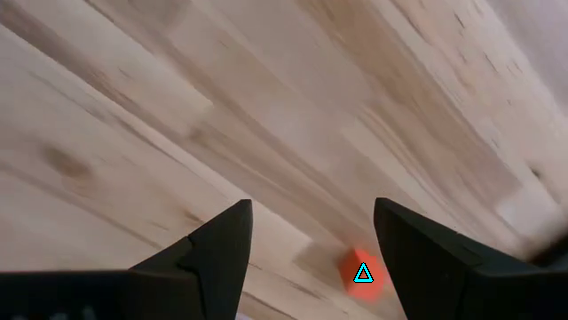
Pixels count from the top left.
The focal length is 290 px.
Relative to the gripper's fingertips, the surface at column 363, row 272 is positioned five centimetres right, twelve centimetres down and ten centimetres forward.
